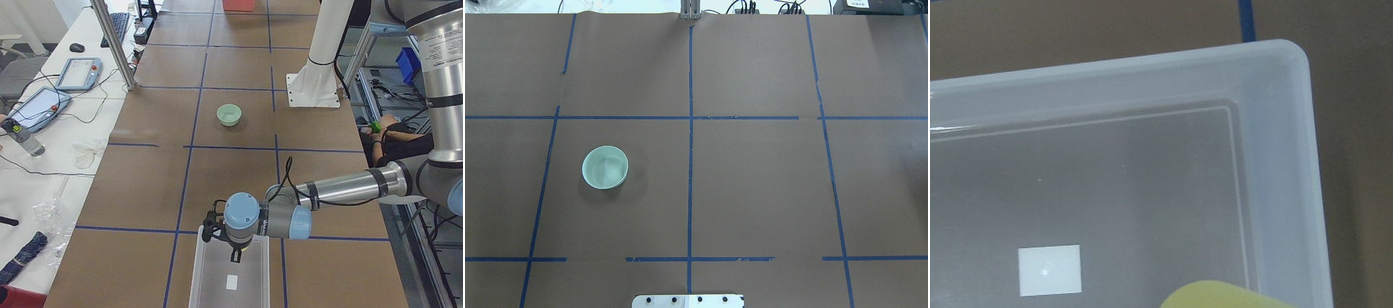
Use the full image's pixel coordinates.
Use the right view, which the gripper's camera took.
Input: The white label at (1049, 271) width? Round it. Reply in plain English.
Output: Maybe 5 cm.
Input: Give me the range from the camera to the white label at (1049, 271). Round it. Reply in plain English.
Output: Approximately 30 cm.
